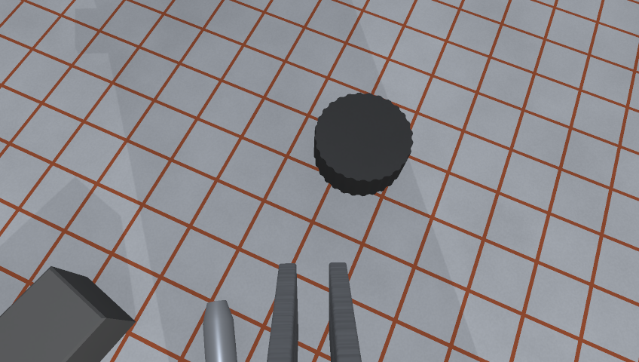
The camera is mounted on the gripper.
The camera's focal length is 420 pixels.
(1) what depth is the cap @ (362, 143) at
(in cm)
Solution: 17
(2) what depth is the spot at (374, 214) at
(in cm)
Solution: 18
(3) what depth is the spot at (114, 274) at
(in cm)
Solution: 17
(4) what depth is the spot at (117, 158) at
(in cm)
Solution: 18
(5) what depth is the spot at (142, 121) at
(in cm)
Solution: 19
(6) what depth is the spot at (514, 69) at
(in cm)
Solution: 21
(7) Work out how far the spot at (551, 64) is from the camera's viewpoint. (in cm)
Solution: 21
